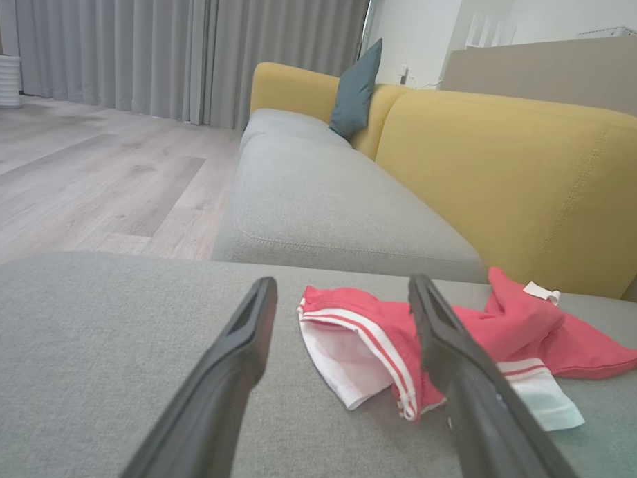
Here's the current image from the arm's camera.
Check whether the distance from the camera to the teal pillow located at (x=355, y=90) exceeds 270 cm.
Nope

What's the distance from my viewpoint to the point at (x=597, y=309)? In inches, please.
19.3 in

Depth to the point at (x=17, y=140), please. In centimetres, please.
191.8 cm

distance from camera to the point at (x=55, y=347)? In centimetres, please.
26.3 cm

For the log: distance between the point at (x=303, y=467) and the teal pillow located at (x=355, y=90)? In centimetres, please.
185.9 cm

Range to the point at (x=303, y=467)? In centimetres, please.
20.2 cm

